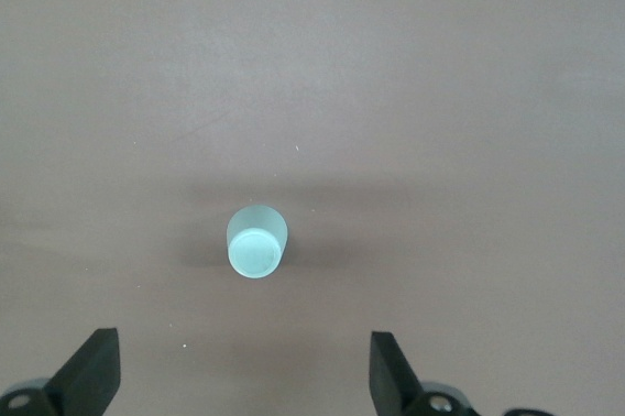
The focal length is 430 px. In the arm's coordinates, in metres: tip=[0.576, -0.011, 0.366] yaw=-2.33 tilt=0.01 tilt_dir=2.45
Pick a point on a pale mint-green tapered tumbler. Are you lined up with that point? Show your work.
Pale mint-green tapered tumbler: at (258, 233)
Going straight down, the gripper lands at: (264, 196)
Offset right in the picture: about -0.006 m
Offset up in the picture: about -0.026 m
Picture right, in the arm's axes = (cos(yaw), sin(yaw)) = (cos(-2.33), sin(-2.33)) = (-0.688, -0.725)
Picture up, in the arm's axes = (-sin(yaw), cos(yaw)) = (0.725, -0.688)
Move = offset right * picture right + offset up * picture up = -0.006 * (-0.688, -0.725) + (-0.026) * (0.725, -0.688) = (-0.015, 0.022) m
Target = tip + move = (0.576, -0.011) + (-0.015, 0.022) = (0.561, 0.011) m
Length of the move = sqrt((-0.015)^2 + 0.022^2) = 0.027 m
Lined up (within 0.02 m)? 0.027 >= 0.02, so no
